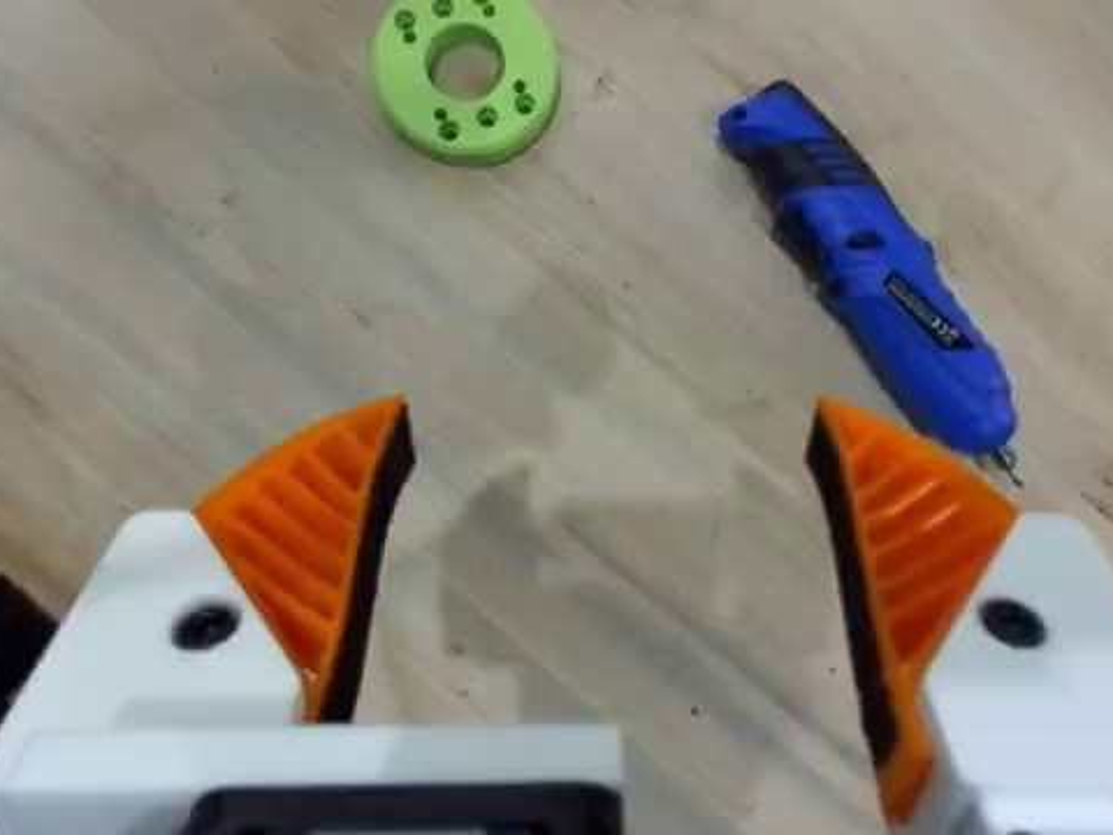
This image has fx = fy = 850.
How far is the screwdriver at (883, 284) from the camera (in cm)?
42.1
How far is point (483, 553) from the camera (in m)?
0.408
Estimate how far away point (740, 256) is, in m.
0.426
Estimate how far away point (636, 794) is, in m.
0.403
